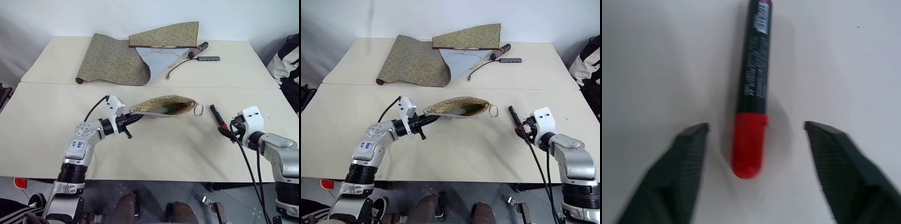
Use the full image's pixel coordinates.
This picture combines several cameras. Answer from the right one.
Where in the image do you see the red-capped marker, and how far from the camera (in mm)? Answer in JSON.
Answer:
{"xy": [752, 93], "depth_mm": 100}

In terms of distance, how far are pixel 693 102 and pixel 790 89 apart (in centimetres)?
6.1

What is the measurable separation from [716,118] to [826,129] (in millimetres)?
61

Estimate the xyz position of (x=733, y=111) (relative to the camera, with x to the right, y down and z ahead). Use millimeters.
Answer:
(-9, 0, 112)

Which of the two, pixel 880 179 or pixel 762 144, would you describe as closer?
pixel 880 179

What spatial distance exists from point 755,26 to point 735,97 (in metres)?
0.04

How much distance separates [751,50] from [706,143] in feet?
0.20

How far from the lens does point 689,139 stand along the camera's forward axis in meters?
0.07

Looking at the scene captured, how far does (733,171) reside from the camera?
0.312 ft

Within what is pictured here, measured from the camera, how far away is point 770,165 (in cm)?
10.5

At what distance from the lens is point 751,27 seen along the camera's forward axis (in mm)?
110

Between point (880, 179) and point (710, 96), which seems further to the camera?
point (710, 96)

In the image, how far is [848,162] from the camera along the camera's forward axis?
6.5cm

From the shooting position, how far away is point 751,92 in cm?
10.0

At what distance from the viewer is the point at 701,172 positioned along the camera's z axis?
0.273 feet

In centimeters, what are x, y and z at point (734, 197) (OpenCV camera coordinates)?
(-0.8, 4.6, 9.8)

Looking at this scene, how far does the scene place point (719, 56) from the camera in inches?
4.65

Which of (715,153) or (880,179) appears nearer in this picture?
(880,179)
